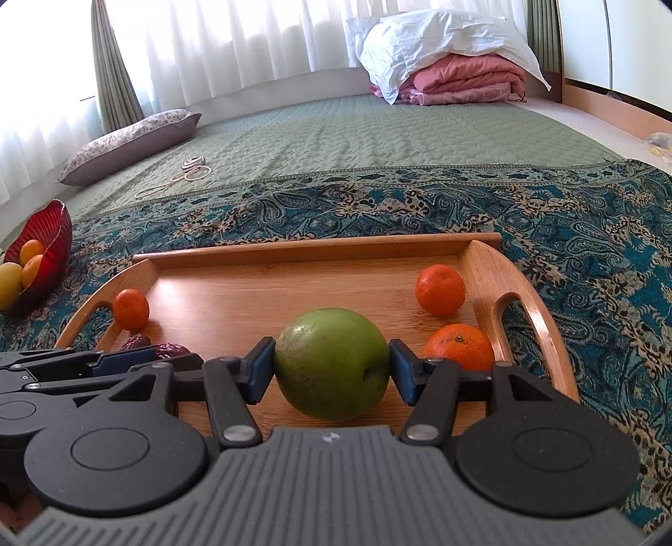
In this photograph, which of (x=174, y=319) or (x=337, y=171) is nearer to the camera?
(x=174, y=319)

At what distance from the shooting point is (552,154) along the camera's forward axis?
1.561 feet

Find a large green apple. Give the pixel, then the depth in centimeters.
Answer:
[331,363], 11.5 centimeters

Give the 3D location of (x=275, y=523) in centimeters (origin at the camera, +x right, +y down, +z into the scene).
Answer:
(-0.9, 3.8, 3.5)

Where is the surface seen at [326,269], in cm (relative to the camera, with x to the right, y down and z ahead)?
(-0.6, 0.1, 26.9)

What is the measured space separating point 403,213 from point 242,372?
284mm

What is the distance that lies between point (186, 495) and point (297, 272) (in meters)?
0.23

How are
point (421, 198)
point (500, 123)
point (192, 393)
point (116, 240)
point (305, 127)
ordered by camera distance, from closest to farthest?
1. point (192, 393)
2. point (421, 198)
3. point (116, 240)
4. point (500, 123)
5. point (305, 127)

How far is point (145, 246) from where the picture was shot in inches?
14.65

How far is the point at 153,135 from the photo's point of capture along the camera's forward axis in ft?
3.34

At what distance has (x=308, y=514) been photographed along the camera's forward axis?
0.04 metres

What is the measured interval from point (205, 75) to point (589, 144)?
1610mm

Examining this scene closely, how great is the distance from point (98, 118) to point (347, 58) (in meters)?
1.33

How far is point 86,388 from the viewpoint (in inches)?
3.54

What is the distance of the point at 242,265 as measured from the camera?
29.0 centimetres

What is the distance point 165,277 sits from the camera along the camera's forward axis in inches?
11.63

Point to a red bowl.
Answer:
[50,248]

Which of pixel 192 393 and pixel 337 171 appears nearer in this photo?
pixel 192 393

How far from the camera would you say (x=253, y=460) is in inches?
1.92
